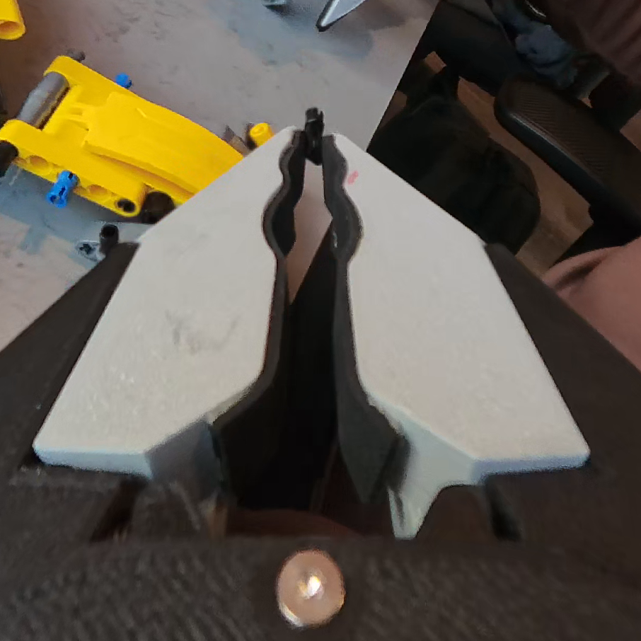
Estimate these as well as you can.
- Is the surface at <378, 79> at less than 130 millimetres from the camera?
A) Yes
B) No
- B
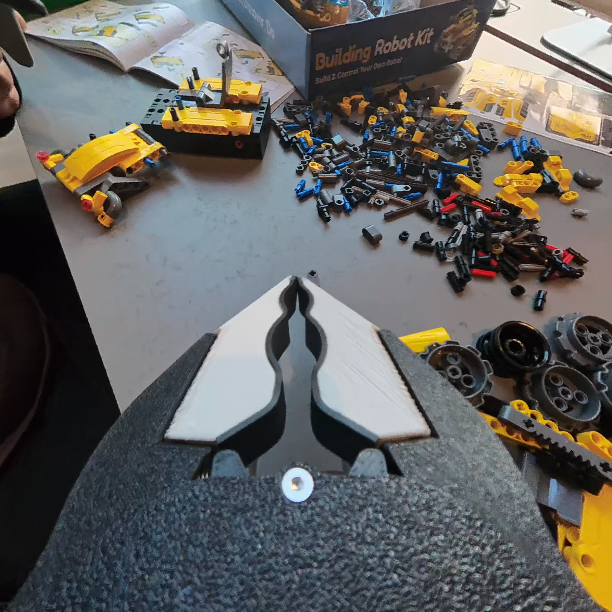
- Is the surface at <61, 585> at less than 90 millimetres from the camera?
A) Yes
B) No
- A
